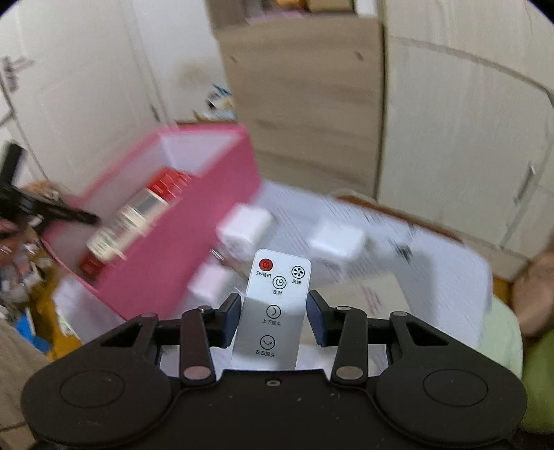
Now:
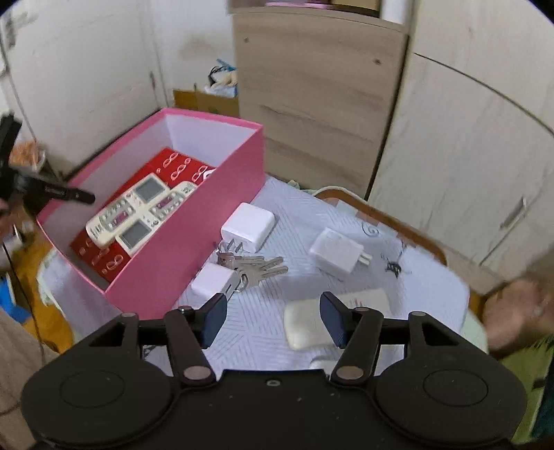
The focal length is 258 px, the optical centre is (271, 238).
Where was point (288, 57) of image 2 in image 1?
[274, 69]
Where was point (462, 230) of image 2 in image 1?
[476, 213]
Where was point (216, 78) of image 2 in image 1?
[214, 102]
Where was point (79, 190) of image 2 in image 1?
[81, 211]
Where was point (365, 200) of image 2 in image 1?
[374, 198]
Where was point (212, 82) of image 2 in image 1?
[210, 107]
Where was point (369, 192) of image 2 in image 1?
[376, 190]
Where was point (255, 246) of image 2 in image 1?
[252, 245]
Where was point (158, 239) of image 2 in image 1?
[148, 241]
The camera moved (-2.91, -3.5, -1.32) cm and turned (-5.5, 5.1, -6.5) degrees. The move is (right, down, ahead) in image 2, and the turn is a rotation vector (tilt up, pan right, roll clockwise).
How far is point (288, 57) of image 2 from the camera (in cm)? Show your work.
In image 1: (274, 69)
Lens distortion: too large to triangulate
Depth ≈ 52.4 cm
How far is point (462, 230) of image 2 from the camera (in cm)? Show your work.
In image 1: (476, 213)
Lens distortion: too large to triangulate
Depth ≈ 53.1 cm
